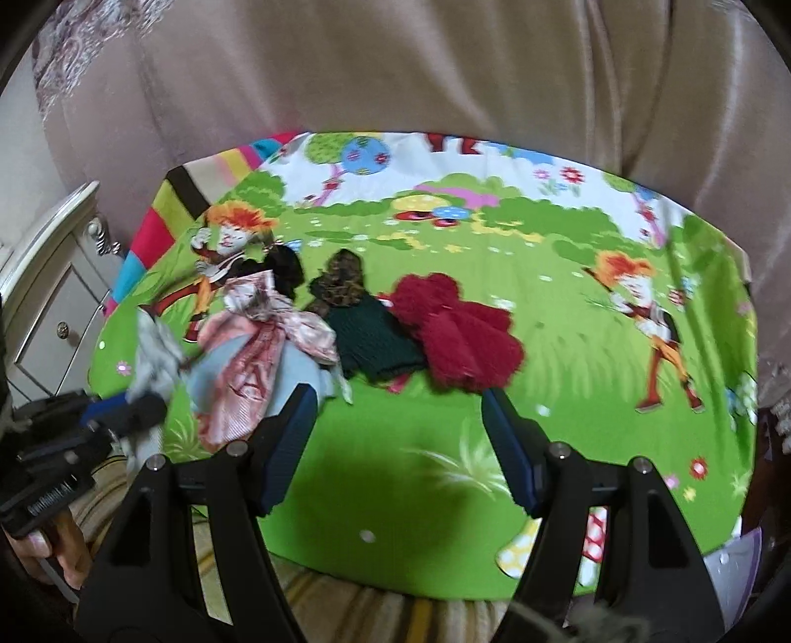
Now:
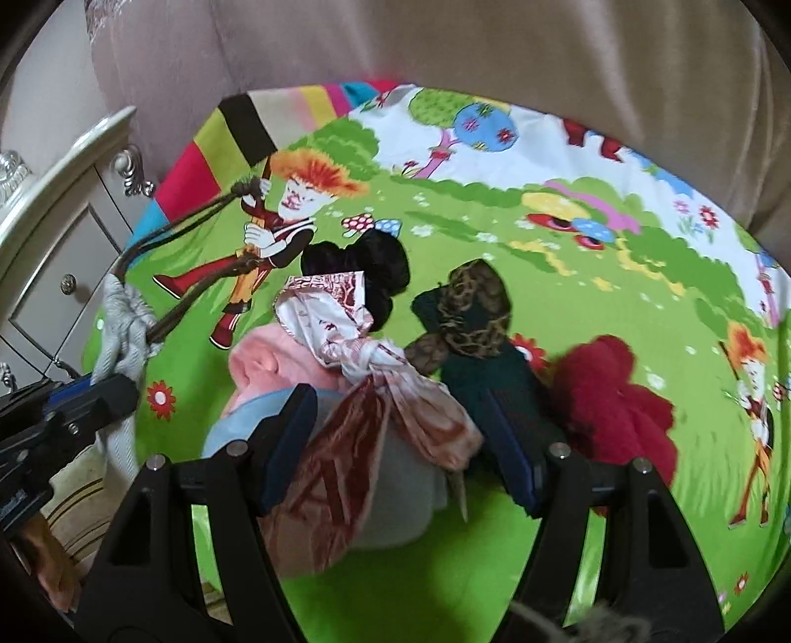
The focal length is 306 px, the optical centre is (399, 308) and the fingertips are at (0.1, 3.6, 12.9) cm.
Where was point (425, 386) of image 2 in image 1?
[304, 316]
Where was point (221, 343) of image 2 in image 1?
[191, 339]
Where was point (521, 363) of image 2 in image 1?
[379, 306]
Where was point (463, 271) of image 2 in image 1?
[332, 258]
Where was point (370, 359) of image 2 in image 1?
[272, 306]
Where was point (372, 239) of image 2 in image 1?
[274, 250]
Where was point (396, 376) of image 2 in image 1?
[287, 313]
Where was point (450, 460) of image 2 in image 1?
[322, 352]
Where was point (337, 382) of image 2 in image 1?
[259, 326]
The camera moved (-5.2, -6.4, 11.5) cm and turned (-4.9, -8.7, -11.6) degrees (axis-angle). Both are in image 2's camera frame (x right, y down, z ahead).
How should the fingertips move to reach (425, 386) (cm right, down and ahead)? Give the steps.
In image 1: (304, 316)
Lens distortion: small
Without the rotation = (304, 316) rotated by (4.9, 8.7, 11.6) degrees = (355, 276)
Parallax in y = 276 - 386 = -110 px
Pixels from centre = 276 - 308 = -32 px
Depth = (focal length * move down - pixels from centre * move ahead) / parallax = (306 * (-6.4) - (-32) * 11.5) / (-110) = (-1958.4 - (-368)) / (-110) = -1590.4 / (-110) = 14.5 cm
Right of the camera = (x - centre x) * depth / focal length = (425 - 399) * 14.5 / 306 = 1.2 cm
Down from the camera = (y - centre y) * depth / focal length = (386 - 308) * 14.5 / 306 = 3.7 cm
From the fingertips = (right, down, depth) - fingertips = (1.2, 3.7, 14.5) - (0.1, 3.6, 12.9) = (1.1, 0.1, 1.6) cm
Is that point where the fingertips would close? maybe
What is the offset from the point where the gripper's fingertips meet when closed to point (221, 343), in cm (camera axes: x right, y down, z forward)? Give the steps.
In image 1: (191, 339)
Lens distortion: too large to triangulate
Estimated depth: about 22.0 cm
Right of the camera: about -14.7 cm
Down from the camera: about 2.8 cm
From the fingertips = (right, down, depth) - fingertips = (-14.7, 2.8, 22.0) - (0.1, 3.6, 12.9) = (-14.8, -0.8, 9.1) cm
Is that point where the fingertips would close? no
